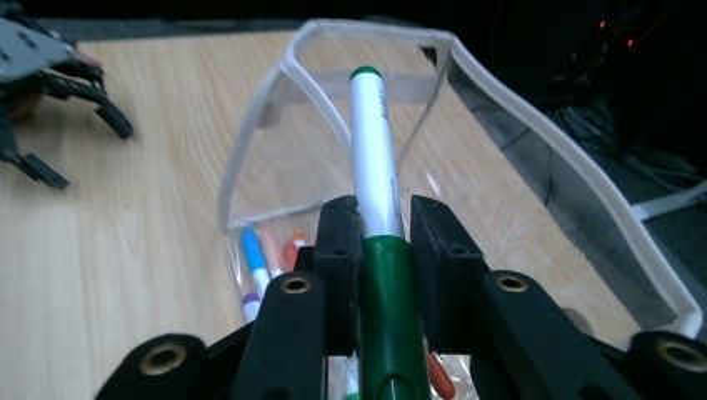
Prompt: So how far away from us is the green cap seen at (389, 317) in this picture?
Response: about 8.5 centimetres

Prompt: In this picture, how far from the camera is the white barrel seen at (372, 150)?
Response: about 12.3 centimetres

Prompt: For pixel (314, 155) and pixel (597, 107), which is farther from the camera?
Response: pixel (597, 107)

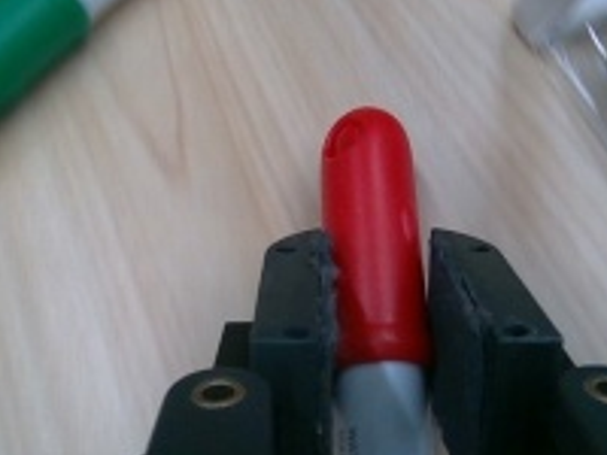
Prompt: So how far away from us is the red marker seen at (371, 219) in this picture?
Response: about 9.4 centimetres

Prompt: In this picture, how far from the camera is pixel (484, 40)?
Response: about 14.0 centimetres

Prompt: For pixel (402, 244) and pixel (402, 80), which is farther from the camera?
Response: pixel (402, 80)

